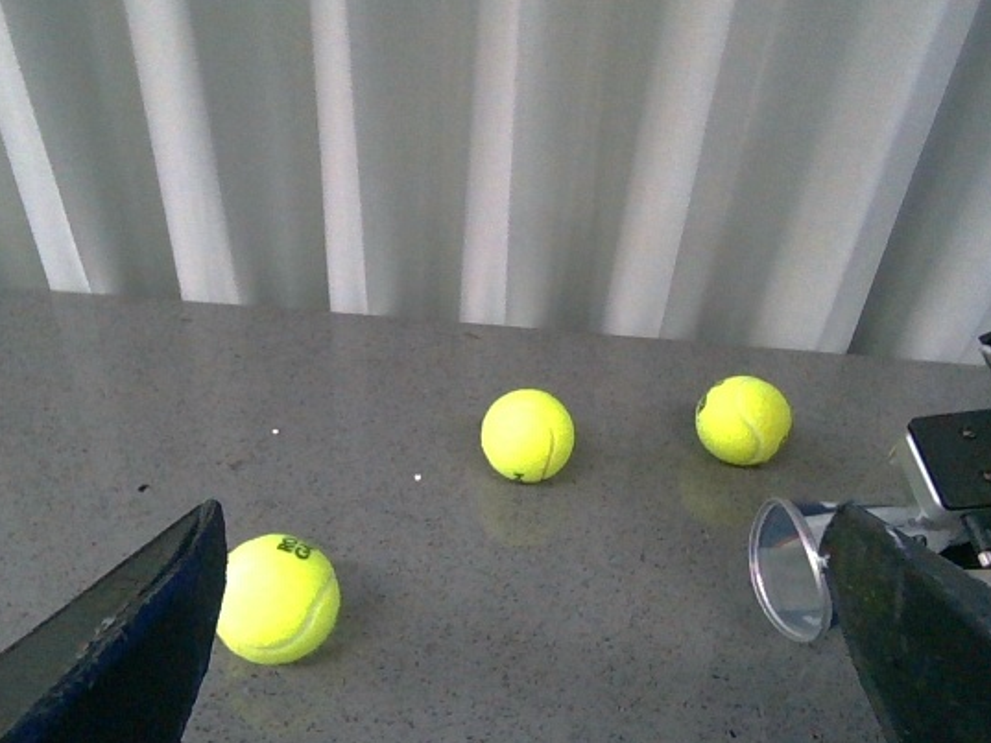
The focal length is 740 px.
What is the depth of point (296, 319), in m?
0.736
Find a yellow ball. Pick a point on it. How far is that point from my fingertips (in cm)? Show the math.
Where the fingertips would meet: pixel (517, 534), depth ≈ 10.2 cm
Yellow ball: pixel (279, 607), depth ≈ 36.2 cm
Forward = object depth − fingertip depth = 36.2 − 10.2 = 26.0 cm
Right of the fingertips ≈ -9.4 cm
Down from the fingertips ≈ 9.1 cm
Total distance = √(forward² + right² + down²) = √(26.0² + (-9.4)² + 9.1²) = 29.1 cm
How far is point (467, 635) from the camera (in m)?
0.419
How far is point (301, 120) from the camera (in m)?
0.666
